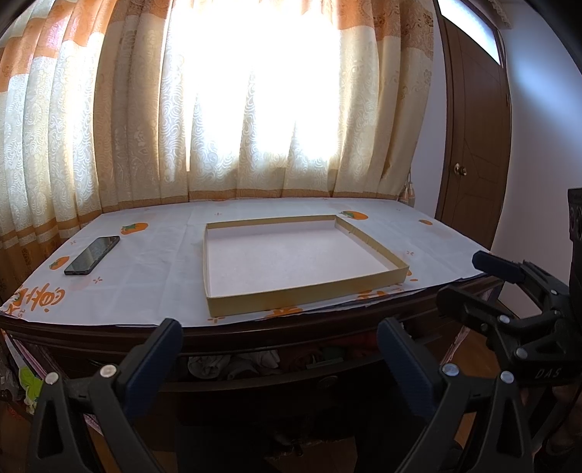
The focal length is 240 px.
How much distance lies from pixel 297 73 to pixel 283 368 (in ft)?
2.553

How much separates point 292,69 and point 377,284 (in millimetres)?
673

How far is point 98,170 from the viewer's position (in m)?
0.550

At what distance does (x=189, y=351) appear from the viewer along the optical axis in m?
0.238

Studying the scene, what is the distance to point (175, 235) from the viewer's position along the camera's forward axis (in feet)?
1.505

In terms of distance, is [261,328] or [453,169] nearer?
[261,328]

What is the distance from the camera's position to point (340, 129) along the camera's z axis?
2.447 ft

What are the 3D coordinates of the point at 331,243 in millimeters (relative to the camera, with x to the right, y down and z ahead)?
(80, 14, 464)

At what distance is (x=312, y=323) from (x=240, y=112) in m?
0.623

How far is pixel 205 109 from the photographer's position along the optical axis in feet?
1.920

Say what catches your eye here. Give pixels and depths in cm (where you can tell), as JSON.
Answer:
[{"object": "brown door", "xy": [474, 144]}, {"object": "shallow tan cardboard tray", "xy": [363, 288], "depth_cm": 30.8}, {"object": "black phone", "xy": [92, 255], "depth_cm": 34.6}, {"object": "dark wooden drawer", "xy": [278, 381], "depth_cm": 24.5}]

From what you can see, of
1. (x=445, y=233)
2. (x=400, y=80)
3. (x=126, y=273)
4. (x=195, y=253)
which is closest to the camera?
(x=126, y=273)

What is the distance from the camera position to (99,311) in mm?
222

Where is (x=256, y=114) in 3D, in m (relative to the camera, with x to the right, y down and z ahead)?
(-0.098, -0.369, 0.635)

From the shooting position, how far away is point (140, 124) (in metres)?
0.541

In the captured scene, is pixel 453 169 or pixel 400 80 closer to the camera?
pixel 400 80

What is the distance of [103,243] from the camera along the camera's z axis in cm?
39.1

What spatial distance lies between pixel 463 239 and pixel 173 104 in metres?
0.921
